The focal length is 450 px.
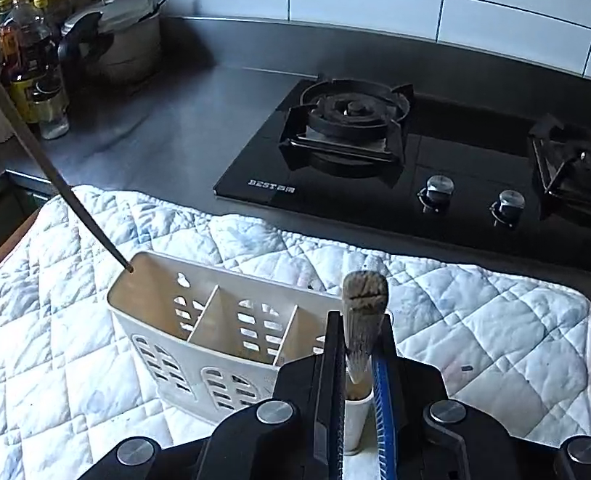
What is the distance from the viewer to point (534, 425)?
0.351m

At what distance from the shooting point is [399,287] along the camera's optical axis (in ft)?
1.575

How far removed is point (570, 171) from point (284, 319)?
0.556 meters

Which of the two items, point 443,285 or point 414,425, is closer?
point 414,425

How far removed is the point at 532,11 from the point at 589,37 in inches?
5.32

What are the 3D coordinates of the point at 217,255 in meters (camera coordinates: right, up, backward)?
(-0.092, -0.018, -0.524)

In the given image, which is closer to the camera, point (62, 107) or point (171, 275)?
point (171, 275)

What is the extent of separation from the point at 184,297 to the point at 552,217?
0.542 m

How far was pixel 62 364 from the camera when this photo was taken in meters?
0.414

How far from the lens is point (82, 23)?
76.7 cm

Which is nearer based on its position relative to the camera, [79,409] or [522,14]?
[79,409]

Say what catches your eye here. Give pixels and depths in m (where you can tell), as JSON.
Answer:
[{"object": "black gas hob", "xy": [446, 171]}, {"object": "holder", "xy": [208, 322], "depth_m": 0.321}, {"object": "pot", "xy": [78, 54], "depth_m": 0.768}]

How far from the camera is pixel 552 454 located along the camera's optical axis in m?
0.062

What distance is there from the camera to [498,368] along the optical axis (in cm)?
40.2

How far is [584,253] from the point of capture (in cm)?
54.1

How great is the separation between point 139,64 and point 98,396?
0.767 meters

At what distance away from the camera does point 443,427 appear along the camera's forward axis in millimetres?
69

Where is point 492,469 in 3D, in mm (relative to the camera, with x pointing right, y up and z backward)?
(29, -36, -57)
